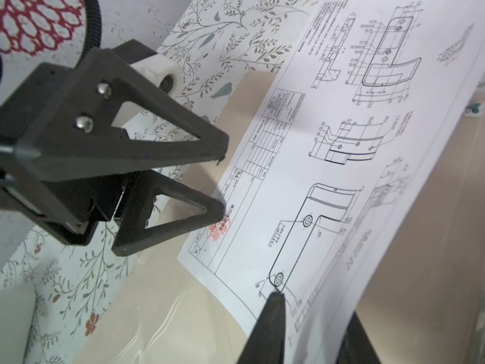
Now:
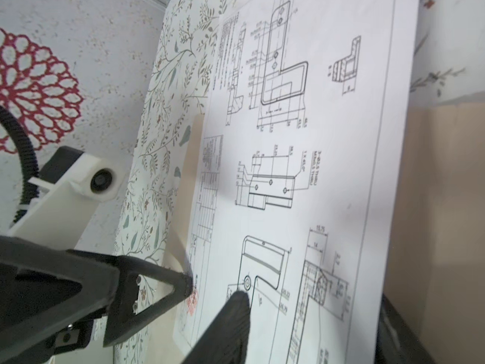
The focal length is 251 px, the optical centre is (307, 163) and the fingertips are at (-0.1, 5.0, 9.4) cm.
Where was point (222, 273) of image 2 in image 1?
[274, 208]
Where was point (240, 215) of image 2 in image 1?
[313, 165]
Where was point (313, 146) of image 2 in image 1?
[407, 110]
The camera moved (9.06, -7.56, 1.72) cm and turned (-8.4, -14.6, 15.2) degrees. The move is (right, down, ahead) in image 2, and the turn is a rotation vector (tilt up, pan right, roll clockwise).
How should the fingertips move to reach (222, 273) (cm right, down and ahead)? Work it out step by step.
In image 1: (274, 208)
Lens distortion: small
Without the rotation = (274, 208) rotated by (8.4, 14.6, -15.2) degrees = (346, 170)
Disparity in x = 346 - 222 = 124 px
Pixels from centre = 346 - 307 = 39 px
Depth = (focal length * move right - pixels from centre * move ahead) / disparity = (251 * 9.06 - 39 * 1.72) / 124 = (2274.06 - 67.08) / 124 = 2206.98 / 124 = 17.8 cm
Right of the camera ≈ -6.0 cm
Down from the camera ≈ 7.3 cm
Offset = (right, down, depth) - fingertips = (-6.0, 7.3, 17.8) - (-0.1, 5.0, 9.4) = (-5.9, 2.3, 8.4) cm
Is that point where the fingertips would close? no
